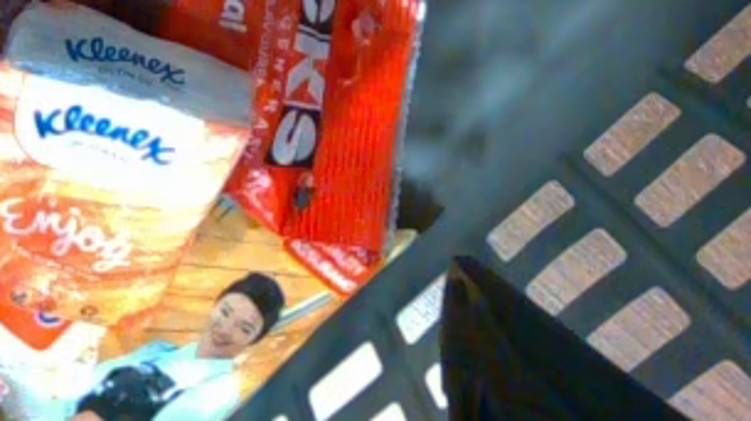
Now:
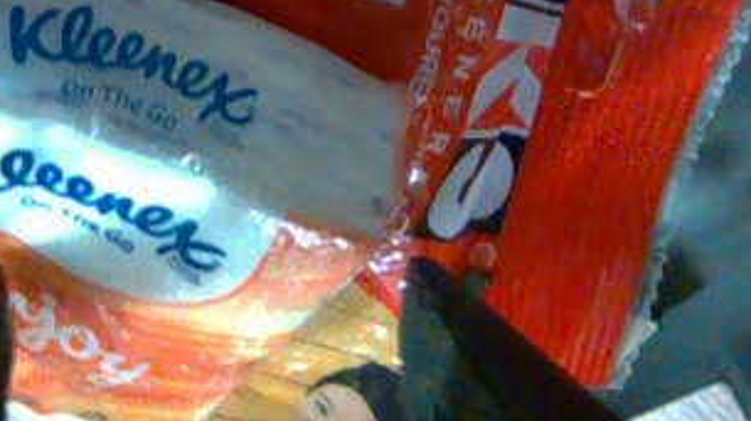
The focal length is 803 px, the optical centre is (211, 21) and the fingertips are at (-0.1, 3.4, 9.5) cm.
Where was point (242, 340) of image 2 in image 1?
[189, 211]
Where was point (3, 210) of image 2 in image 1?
[58, 149]
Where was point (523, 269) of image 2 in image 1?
[328, 187]
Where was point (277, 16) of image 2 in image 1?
[184, 40]
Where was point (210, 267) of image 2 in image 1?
[168, 162]
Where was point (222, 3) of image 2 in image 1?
[157, 36]
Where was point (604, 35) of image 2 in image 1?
[351, 49]
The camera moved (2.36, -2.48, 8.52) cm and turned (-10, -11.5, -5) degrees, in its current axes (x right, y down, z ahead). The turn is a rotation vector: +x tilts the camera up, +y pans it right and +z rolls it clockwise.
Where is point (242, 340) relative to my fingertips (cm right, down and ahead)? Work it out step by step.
In image 1: (189, 211)
Lens distortion: small
Without the rotation = (189, 211) rotated by (10, 11.5, 5) degrees = (340, 73)
Shift in y = 73 − 340 = -267 px
Pixels from centre = 73 − 21 = 52 px
Depth = (focal length × move down − pixels from centre × move ahead) ÷ shift = (803 × (-2.48) − 52 × 8.52) ÷ (-267) = (-1991.44 − 443.04) ÷ (-267) = -2434.48 ÷ (-267) = 9.1 cm
Right of the camera = (x − centre x) × depth ÷ focal length = (242 − 211) × 9.1 ÷ 803 = 0.4 cm
Down from the camera = (y − centre y) × depth ÷ focal length = (340 − 21) × 9.1 ÷ 803 = 3.6 cm
Offset = (right, down, depth) − fingertips = (0.4, 3.6, 9.1) − (-0.1, 3.4, 9.5) = (0.5, 0.2, -0.4) cm
Would closing now pinch that exact spot? yes
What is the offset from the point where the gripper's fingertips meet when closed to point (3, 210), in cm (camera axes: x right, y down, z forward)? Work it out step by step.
In image 1: (58, 149)
Lens distortion: small
Without the rotation = (58, 149) rotated by (10, 11.5, 5) degrees = (218, 0)
Shift in x = 218 − 3 = 215 px
Pixels from centre = 218 − 211 = 7 px
Depth = (focal length × move right − pixels from centre × move ahead) ÷ shift = (803 × 2.36 − 7 × 8.52) ÷ 215 = (1895.08 − 59.64) ÷ 215 = 1835.44 ÷ 215 = 8.5 cm
Right of the camera = (x − centre x) × depth ÷ focal length = (3 − 211) × 8.5 ÷ 803 = -2.2 cm
Down from the camera = (y − centre y) × depth ÷ focal length = (210 − 21) × 8.5 ÷ 803 = 2.0 cm
Offset = (right, down, depth) − fingertips = (-2.2, 2.0, 8.5) − (-0.1, 3.4, 9.5) = (-2.1, -1.4, -1.0) cm
Would closing now pinch that exact spot? maybe
